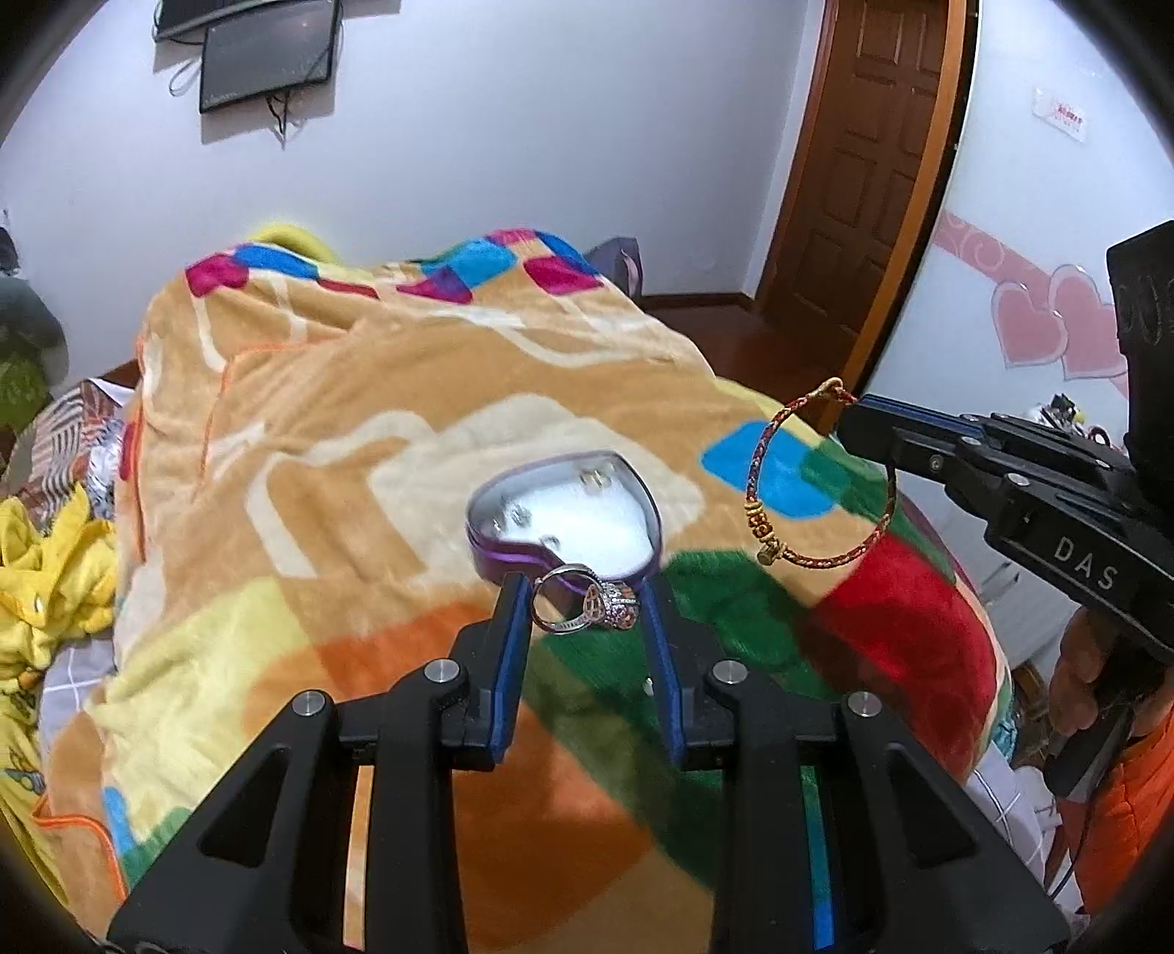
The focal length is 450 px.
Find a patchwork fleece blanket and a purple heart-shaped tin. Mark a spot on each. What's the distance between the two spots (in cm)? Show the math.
Patchwork fleece blanket: at (330, 442), depth ≈ 28.1 cm
Purple heart-shaped tin: at (513, 557), depth ≈ 21.5 cm
Gap in the image plane ≈ 15.8 cm
Depth gap = 28.1 - 21.5 = 6.6 cm
Straight-line distance = sqrt(gap in the image plane^2 + depth gap^2) = sqrt(15.8^2 + 6.6^2) = 17.1 cm
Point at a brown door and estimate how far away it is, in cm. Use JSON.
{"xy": [865, 183], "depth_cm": 131.5}
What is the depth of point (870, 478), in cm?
34.5
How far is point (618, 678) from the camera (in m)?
0.194
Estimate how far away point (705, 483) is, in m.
0.301
